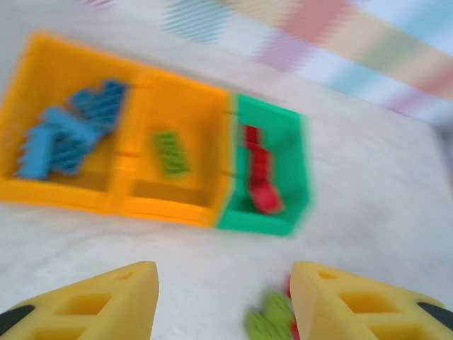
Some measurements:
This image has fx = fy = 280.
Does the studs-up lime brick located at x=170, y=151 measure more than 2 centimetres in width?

Yes.

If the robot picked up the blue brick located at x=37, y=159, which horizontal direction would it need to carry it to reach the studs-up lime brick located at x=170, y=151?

Right.

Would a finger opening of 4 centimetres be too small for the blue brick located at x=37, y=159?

No.

